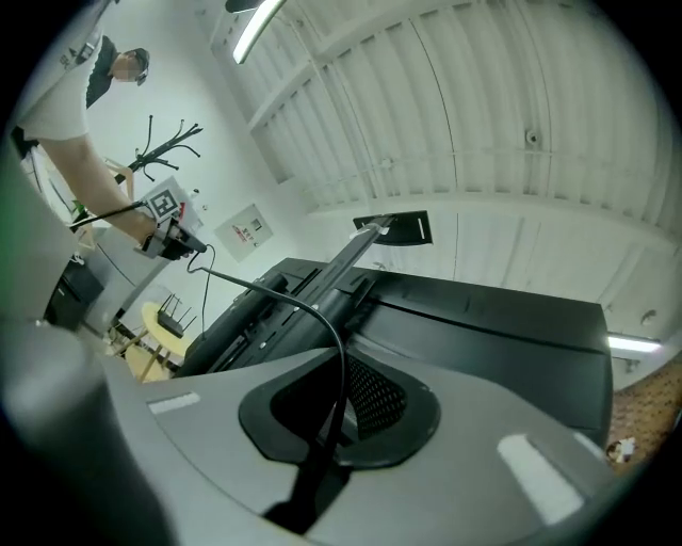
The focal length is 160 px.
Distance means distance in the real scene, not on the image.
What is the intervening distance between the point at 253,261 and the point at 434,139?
7.283 ft

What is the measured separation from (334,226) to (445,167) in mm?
1664

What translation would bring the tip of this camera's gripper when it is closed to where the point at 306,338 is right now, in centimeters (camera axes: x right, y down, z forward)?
(-4.9, 4.8, 11.8)

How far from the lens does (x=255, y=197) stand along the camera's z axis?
1.738m

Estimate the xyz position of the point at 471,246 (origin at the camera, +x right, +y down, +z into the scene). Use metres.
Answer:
(1.233, -0.231, 1.316)

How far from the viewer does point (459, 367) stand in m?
0.177

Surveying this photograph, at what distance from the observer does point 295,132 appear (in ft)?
5.047

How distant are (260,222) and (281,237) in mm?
353

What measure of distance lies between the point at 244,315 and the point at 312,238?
2273mm

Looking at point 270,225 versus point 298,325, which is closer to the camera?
point 298,325

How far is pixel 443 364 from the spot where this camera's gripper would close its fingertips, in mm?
190

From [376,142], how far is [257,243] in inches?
67.64

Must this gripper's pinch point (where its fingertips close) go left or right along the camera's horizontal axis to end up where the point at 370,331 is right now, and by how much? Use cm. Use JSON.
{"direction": "right", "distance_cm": 5.7}

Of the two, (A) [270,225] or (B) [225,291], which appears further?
(A) [270,225]

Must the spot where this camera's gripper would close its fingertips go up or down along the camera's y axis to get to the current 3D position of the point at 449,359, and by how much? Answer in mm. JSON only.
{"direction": "down", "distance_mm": 77}

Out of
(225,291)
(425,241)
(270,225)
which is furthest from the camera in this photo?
(270,225)

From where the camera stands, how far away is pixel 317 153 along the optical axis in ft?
5.302

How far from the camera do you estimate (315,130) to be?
140.2 cm

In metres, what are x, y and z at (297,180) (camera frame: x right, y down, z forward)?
(-0.676, -1.307, 2.113)

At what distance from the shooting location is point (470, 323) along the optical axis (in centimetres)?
21.8

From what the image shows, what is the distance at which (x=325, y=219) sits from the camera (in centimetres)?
214.4

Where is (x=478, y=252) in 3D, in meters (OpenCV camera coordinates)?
(1.313, -0.180, 1.297)

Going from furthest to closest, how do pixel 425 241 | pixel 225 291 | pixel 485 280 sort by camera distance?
pixel 225 291, pixel 485 280, pixel 425 241

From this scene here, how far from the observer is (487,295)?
0.243 m

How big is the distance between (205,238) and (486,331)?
2.157 metres

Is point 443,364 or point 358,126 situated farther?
point 358,126

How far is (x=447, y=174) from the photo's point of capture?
1052 mm
